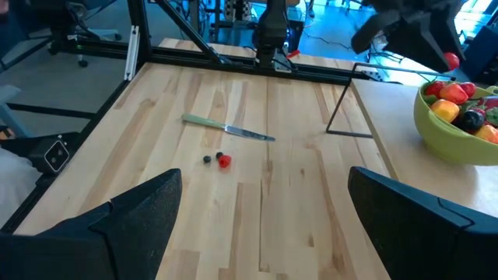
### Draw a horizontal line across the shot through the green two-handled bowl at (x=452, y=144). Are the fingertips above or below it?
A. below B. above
A

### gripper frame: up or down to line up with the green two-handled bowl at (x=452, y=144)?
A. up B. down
B

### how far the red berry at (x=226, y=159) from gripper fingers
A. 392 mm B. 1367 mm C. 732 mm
A

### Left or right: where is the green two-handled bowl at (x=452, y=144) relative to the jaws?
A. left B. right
B

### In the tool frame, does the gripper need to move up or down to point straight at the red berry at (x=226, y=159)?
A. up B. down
B

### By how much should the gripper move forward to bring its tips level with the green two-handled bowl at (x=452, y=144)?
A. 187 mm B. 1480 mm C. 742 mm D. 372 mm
A

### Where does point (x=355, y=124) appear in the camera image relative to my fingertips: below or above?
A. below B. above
B

